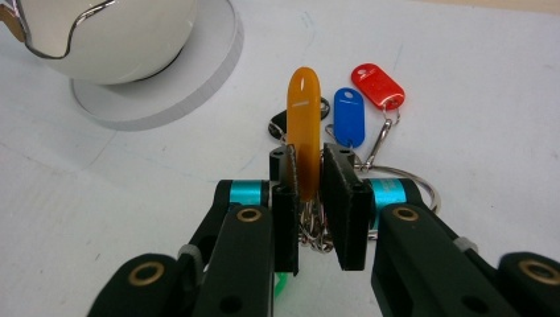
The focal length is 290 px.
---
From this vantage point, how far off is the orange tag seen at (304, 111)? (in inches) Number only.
4.3
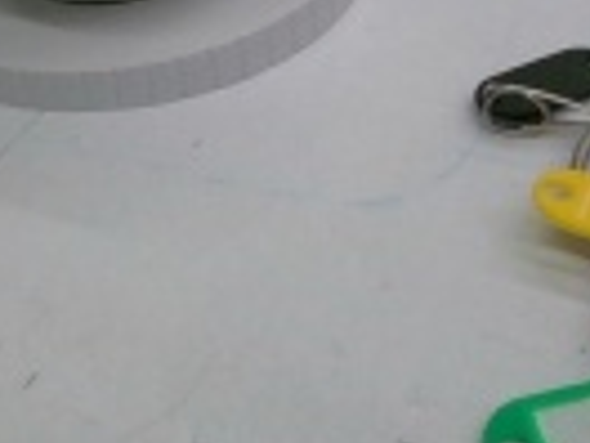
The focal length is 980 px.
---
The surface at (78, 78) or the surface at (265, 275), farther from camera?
surface at (78, 78)
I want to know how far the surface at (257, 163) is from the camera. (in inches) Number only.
10.7
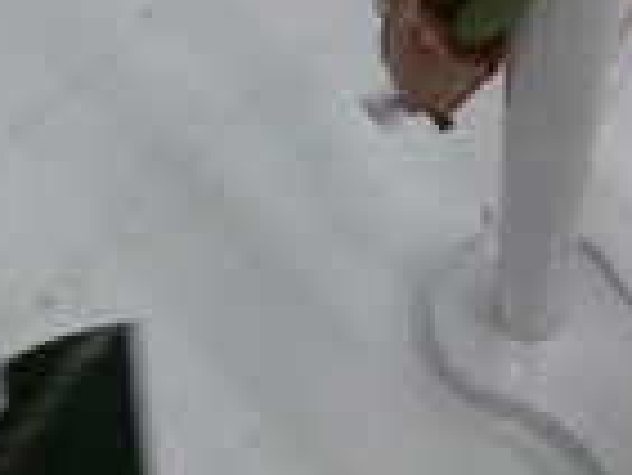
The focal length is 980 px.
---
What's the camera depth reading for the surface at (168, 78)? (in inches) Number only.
14.2
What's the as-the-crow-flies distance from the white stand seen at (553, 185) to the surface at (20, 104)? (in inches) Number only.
8.6
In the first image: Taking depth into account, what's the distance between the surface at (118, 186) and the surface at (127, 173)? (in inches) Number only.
0.5
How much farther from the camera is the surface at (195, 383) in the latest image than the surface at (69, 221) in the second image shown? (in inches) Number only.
1.6
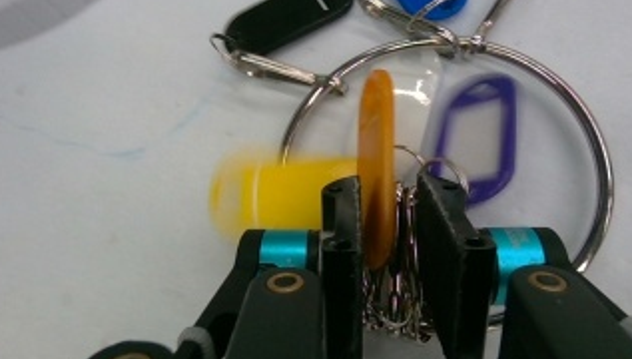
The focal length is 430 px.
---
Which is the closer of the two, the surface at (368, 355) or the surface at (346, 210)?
surface at (346, 210)
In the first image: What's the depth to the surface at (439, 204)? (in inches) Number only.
6.4
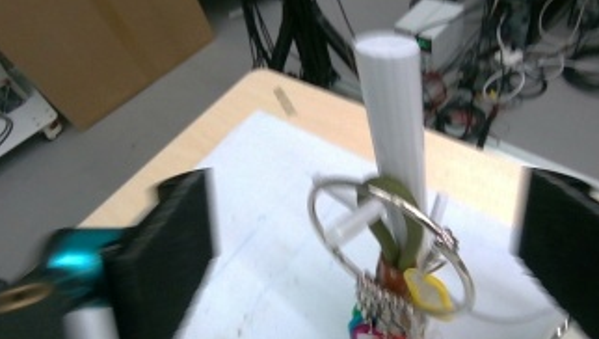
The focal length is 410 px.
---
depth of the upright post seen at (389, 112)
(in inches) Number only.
5.5
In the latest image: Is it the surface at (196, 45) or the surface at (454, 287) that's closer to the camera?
surface at (454, 287)
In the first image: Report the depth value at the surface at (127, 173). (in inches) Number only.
8.8
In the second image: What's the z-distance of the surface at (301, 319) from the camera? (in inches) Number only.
9.1
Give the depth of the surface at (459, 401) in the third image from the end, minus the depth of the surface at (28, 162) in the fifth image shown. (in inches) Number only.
-57.5
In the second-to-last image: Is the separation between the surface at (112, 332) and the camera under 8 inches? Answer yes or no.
yes
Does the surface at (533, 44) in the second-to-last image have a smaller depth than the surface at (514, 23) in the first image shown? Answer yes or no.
yes
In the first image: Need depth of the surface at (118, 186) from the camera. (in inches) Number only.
8.7
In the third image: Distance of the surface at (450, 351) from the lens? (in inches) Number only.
11.0
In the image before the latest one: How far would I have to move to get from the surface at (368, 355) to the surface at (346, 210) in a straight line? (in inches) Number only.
1.9
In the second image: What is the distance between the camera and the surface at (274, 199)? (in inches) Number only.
10.3
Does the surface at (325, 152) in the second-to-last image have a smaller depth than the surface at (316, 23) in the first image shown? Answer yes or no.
yes
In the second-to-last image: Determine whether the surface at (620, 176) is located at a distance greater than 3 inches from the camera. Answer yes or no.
yes
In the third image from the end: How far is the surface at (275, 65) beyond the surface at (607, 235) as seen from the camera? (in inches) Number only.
2.1
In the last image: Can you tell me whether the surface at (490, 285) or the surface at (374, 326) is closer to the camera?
surface at (374, 326)
